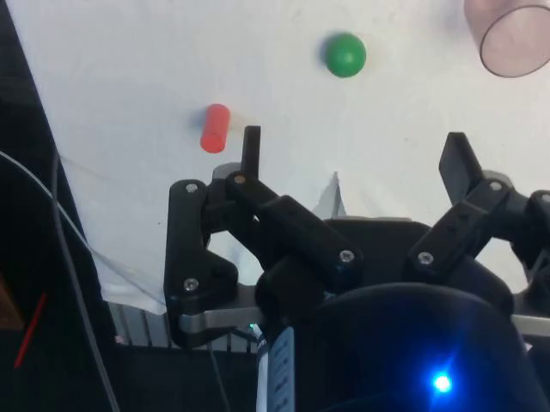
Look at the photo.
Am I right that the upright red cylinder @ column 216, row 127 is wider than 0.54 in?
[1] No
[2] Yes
2
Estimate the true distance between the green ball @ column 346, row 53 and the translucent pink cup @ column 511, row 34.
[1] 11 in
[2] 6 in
2
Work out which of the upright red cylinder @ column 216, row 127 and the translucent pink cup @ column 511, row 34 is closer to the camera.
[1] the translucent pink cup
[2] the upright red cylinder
1
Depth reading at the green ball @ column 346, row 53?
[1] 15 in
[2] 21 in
2
